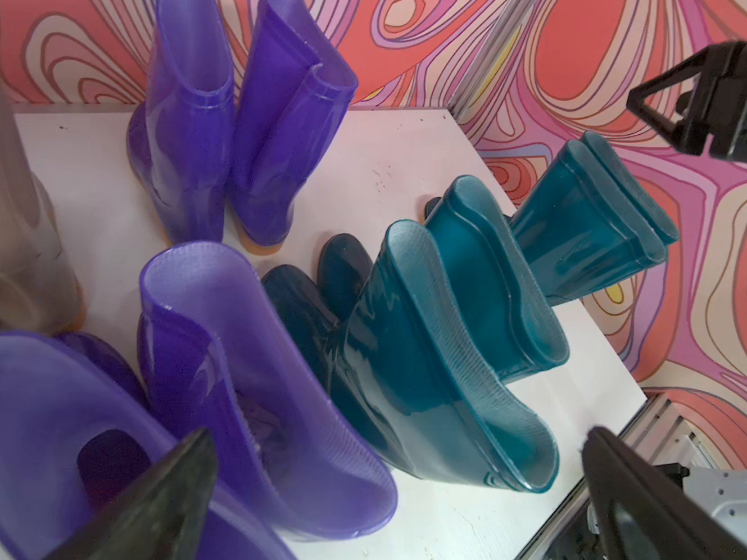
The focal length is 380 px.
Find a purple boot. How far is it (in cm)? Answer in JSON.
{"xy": [300, 84], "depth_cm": 34.6}
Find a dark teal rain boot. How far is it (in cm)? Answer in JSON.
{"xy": [439, 377], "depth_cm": 22.5}
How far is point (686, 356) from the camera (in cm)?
67.0
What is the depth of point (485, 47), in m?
0.868
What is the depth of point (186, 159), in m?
0.318
